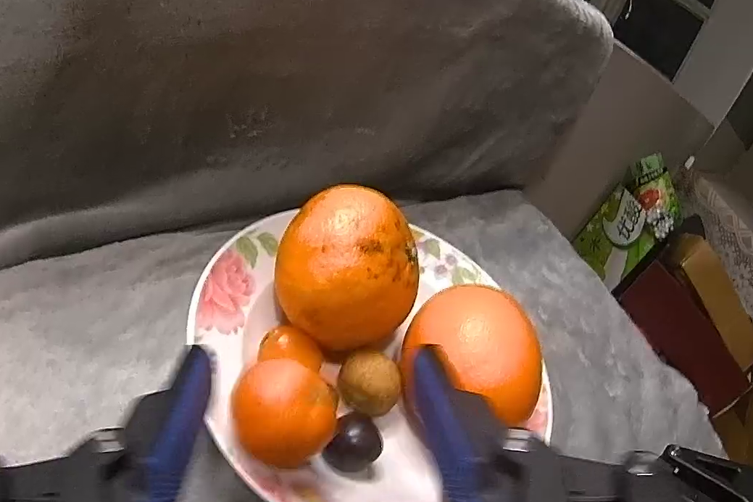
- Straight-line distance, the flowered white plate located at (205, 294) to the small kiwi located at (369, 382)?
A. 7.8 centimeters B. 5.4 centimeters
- A
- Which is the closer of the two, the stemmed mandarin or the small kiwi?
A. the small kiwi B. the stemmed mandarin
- B
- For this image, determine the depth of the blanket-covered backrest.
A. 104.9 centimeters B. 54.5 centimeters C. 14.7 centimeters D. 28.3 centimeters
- C
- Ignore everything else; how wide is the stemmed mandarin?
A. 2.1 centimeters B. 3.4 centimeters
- B
